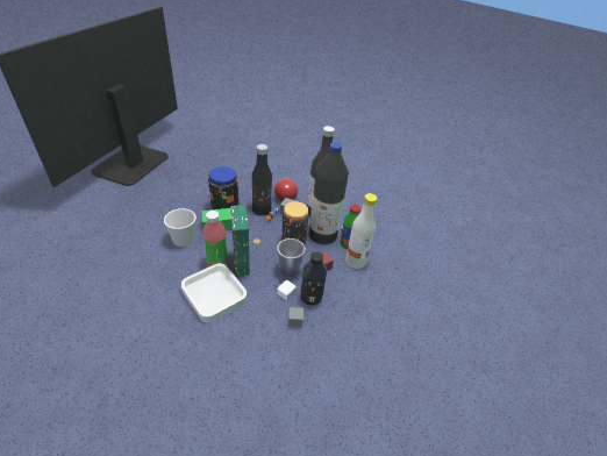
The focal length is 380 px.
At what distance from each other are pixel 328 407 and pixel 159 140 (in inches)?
46.36

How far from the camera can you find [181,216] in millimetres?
1097

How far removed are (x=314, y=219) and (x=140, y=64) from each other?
77.4cm

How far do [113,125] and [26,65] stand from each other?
0.315m

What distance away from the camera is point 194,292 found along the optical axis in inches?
38.19

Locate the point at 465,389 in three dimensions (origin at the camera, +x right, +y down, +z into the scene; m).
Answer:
(0.357, 0.354, 0.831)

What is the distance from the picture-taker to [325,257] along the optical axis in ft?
3.424

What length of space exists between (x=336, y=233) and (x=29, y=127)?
0.841m

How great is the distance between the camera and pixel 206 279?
39.47 inches

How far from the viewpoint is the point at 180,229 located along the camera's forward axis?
1.030 meters

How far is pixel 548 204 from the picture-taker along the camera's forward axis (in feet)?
4.526

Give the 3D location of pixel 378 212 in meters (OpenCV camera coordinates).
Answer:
(0.252, -0.053, 1.269)

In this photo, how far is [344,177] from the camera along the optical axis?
989mm

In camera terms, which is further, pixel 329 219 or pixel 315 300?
pixel 329 219

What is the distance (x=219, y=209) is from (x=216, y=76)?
3.835ft

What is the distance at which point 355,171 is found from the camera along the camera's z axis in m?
1.442

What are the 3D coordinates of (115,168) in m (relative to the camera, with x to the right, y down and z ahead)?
(-0.641, -0.205, 1.324)

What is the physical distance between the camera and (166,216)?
106.1cm

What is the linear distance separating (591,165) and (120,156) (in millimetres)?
1931
